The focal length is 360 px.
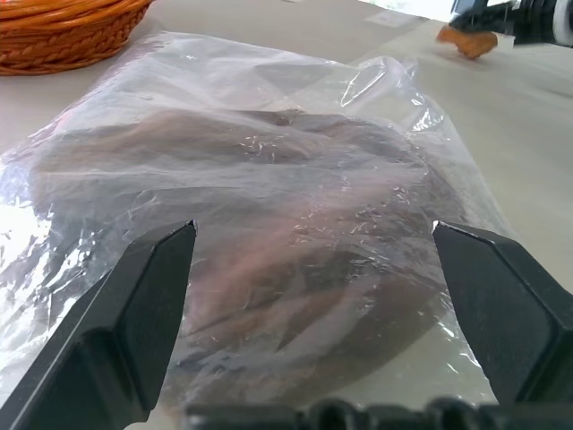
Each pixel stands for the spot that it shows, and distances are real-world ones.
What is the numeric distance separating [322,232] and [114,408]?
76 mm

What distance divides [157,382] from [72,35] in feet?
1.039

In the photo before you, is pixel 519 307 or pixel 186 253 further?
pixel 186 253

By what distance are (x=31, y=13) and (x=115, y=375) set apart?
305 mm

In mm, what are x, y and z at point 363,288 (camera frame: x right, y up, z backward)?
(24, -23, -111)

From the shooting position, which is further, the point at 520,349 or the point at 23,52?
the point at 23,52

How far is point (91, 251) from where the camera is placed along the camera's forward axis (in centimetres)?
11.3

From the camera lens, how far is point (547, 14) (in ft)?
1.130

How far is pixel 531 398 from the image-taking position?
64 mm

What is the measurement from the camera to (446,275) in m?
0.097

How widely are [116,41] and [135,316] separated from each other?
34.1 cm

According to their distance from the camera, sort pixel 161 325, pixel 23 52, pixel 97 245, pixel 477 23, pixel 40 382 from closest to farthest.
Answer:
pixel 40 382 → pixel 161 325 → pixel 97 245 → pixel 23 52 → pixel 477 23

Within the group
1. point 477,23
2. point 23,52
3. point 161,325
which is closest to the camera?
point 161,325

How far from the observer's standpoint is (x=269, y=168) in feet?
0.485

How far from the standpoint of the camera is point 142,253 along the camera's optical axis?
2.92 inches

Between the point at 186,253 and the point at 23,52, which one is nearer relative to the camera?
the point at 186,253

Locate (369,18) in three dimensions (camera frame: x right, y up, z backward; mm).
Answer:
(121, 291, -513)

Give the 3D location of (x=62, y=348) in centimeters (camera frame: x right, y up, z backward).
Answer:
(-3.6, -2.1, -5.7)

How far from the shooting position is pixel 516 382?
0.221ft

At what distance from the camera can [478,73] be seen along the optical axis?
0.401 meters

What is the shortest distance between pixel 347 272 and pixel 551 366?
0.059 meters

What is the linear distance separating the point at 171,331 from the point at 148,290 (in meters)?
0.016

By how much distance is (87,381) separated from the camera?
58 mm
